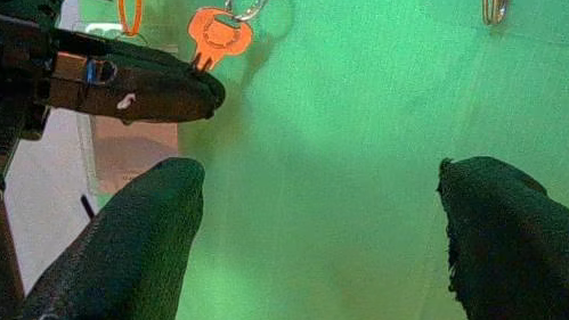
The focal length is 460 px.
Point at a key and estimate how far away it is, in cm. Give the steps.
Position in the image: (220, 35)
Opposite edges: (195, 40), (253, 32)
Apparent size = √((253 − 195)² + (40 − 32)²) = 59 px
True size ≈ 2.5 cm
Depth = focal length × true size / apparent size = 460 × 2.5 / 59 = 19.5 cm
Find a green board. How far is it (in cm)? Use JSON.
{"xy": [374, 75], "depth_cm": 17.1}
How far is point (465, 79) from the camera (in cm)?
14.8
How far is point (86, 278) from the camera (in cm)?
6.2
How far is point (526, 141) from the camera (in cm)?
13.9
